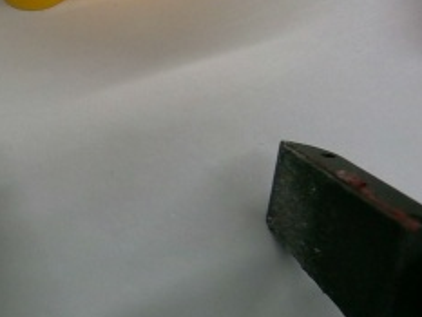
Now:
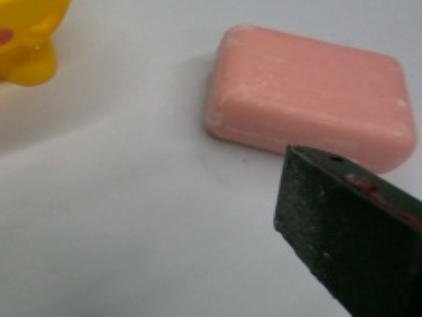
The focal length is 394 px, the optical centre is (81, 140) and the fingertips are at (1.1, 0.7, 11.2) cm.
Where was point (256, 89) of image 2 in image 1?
out of view
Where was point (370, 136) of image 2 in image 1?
out of view
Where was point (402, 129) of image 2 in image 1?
out of view
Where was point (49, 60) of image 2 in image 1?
out of view
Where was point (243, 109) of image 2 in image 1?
out of view
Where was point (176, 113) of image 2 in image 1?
[404, 24]
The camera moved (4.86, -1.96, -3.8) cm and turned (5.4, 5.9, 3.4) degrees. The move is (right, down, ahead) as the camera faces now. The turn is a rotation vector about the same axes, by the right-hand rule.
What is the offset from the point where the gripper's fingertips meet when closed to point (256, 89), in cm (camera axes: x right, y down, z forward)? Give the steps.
In image 1: out of view, so can't triangulate
Estimated depth ≈ 15.3 cm
Right of the camera = (x − centre x) × depth / focal length = (256 − 81) × 15.3 / 394 = 6.8 cm
Down from the camera = (y − centre y) × depth / focal length = (89 − 140) × 15.3 / 394 = -2.0 cm
Offset = (right, down, depth) − fingertips = (6.8, -2.0, 15.3) − (1.1, 0.7, 11.2) = (5.7, -2.7, 4.1) cm
If I closed now, would that point be between the fingertips? no
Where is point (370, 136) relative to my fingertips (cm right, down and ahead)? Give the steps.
In image 1: out of view, so can't triangulate
Estimated depth ≈ 14.6 cm
Right of the camera = (x − centre x) × depth / focal length = (370 − 81) × 14.6 / 394 = 10.7 cm
Down from the camera = (y − centre y) × depth / focal length = (136 − 140) × 14.6 / 394 = -0.1 cm
Offset = (right, down, depth) − fingertips = (10.7, -0.1, 14.6) − (1.1, 0.7, 11.2) = (9.6, -0.8, 3.4) cm
If I closed now, would that point be between the fingertips? no
